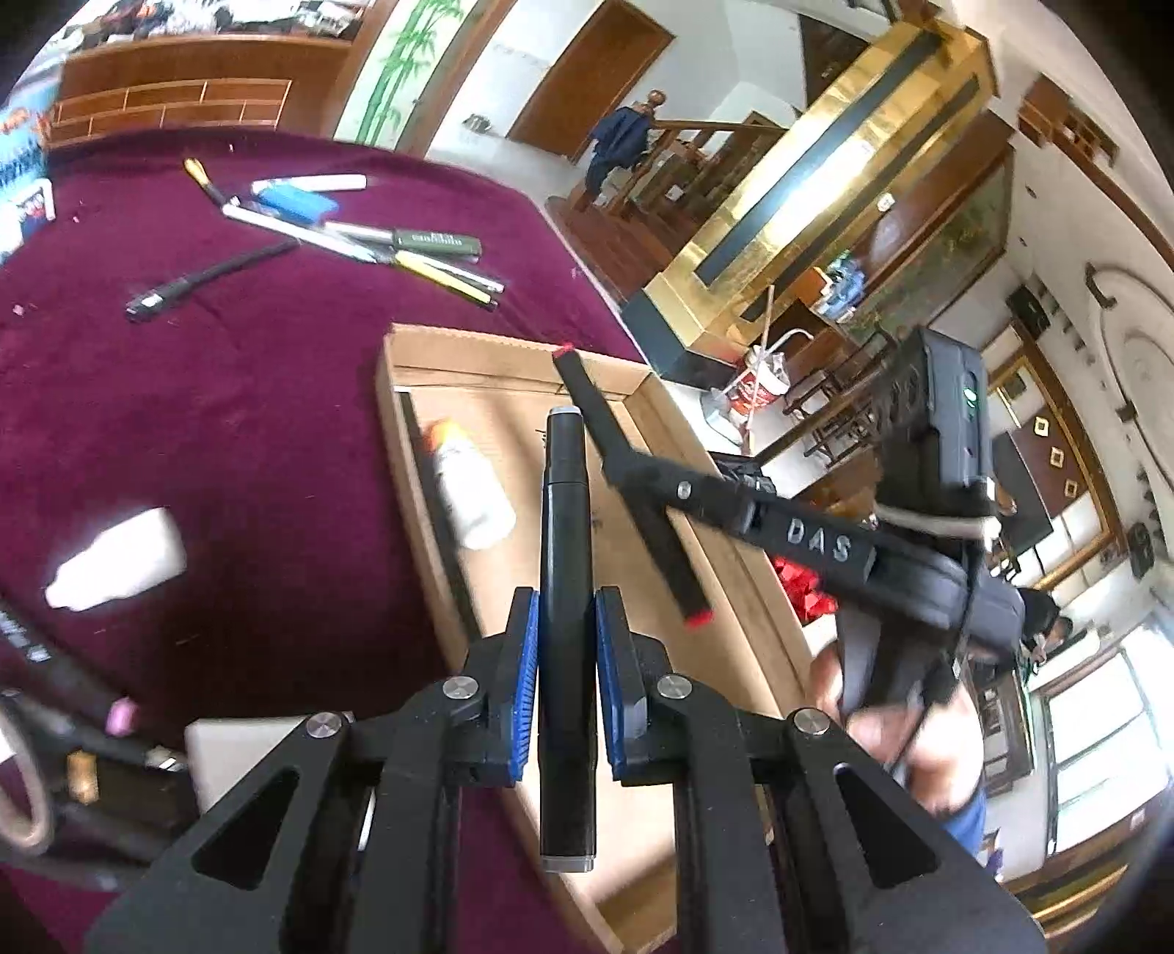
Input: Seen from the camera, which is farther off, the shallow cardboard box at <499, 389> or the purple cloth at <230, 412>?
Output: the shallow cardboard box
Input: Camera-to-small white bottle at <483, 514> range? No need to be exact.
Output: 19 centimetres
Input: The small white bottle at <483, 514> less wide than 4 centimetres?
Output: yes
